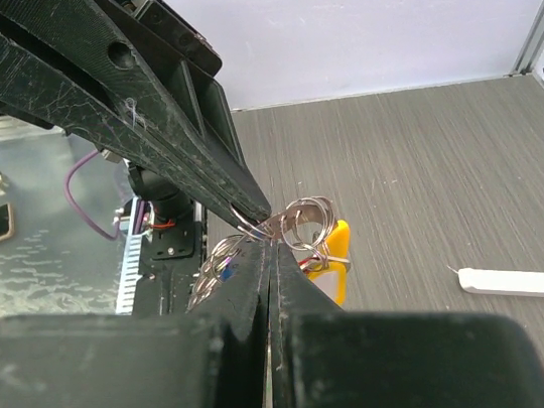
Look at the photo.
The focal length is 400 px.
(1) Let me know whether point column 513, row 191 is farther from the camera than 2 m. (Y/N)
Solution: N
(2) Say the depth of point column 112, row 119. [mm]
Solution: Point column 112, row 119 sits about 144 mm away.
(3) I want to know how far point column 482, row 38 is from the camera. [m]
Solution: The depth is 0.826 m.
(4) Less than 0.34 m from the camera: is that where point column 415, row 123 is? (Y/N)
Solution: N
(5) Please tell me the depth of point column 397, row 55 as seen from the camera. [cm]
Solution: Depth: 84.3 cm.
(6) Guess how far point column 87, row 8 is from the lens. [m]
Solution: Estimated at 0.126 m.
